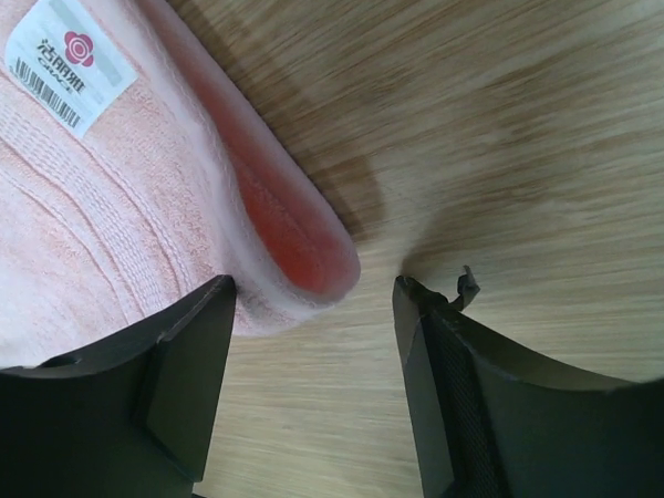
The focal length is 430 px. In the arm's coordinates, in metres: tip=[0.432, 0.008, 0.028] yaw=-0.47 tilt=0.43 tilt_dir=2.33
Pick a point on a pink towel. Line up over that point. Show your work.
Pink towel: pixel (93, 229)
Where the gripper would land: (312, 284)
Error right in the picture ≈ -0.109 m
Error up in the picture ≈ -0.016 m (measured in the arm's xy plane; from this camera angle, the point appears above the landing spot)
Picture right, in the arm's axes = (cos(yaw), sin(yaw)) = (cos(-0.47), sin(-0.47)) = (0.892, -0.453)
Picture up, in the arm's axes = (-sin(yaw), cos(yaw)) = (0.453, 0.892)
Move = error right × picture right + error up × picture up = -0.109 × (0.892, -0.453) + (-0.016) × (0.453, 0.892) = (-0.104, 0.035) m
Target = tip + move = (0.432, 0.008) + (-0.104, 0.035) = (0.328, 0.043) m
Length of the move = √((-0.104)² + 0.035²) = 0.110 m
Lined up before the move (within 0.02 m)? 0.110 ≥ 0.02, so no
